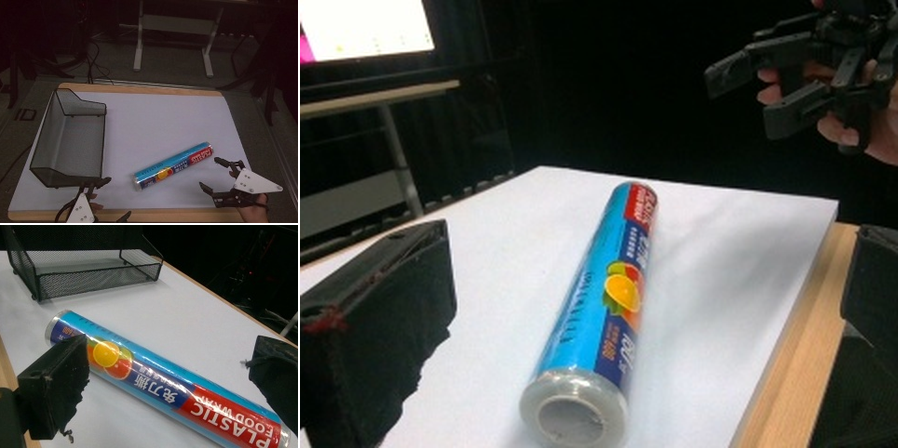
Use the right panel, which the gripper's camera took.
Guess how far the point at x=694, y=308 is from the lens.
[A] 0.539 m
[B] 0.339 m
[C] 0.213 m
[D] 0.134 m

B

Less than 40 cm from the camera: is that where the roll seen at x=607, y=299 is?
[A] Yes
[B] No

A

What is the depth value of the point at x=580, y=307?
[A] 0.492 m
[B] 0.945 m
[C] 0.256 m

C

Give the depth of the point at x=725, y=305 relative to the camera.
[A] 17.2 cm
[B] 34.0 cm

B

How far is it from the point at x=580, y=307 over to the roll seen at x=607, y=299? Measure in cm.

1.9 cm.

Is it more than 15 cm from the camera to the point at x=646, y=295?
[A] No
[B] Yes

B

